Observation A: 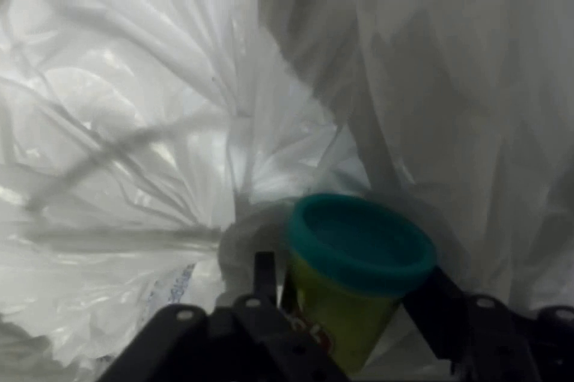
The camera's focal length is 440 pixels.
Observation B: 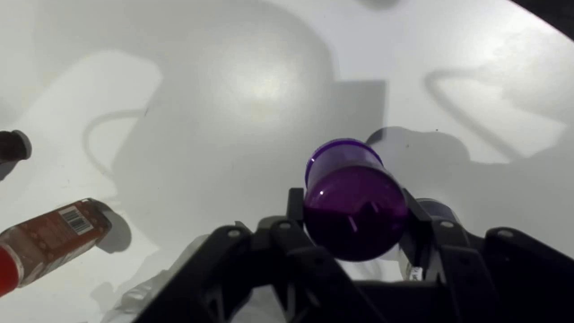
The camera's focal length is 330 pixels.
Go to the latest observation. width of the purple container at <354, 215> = 4 cm
